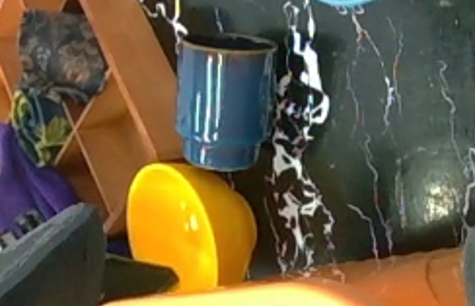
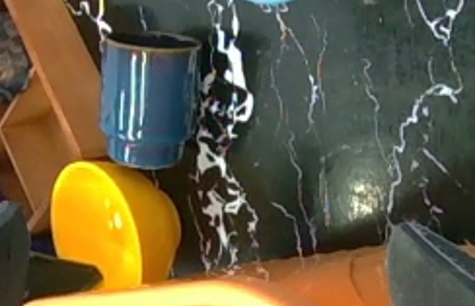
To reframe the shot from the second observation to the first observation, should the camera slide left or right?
left

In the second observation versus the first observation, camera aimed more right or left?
right

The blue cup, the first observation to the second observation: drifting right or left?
left

